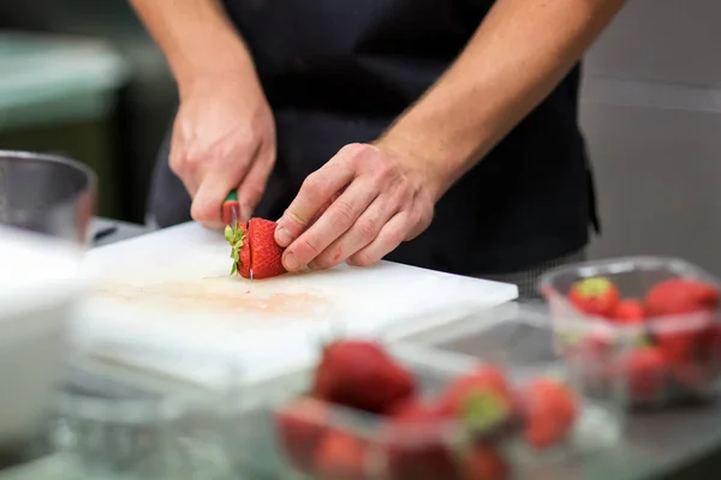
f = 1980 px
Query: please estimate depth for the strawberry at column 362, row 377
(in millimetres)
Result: Approximately 846 mm
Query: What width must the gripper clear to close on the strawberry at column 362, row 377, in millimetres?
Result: Approximately 29 mm
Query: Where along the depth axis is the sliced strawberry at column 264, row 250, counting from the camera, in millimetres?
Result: Approximately 1200 mm
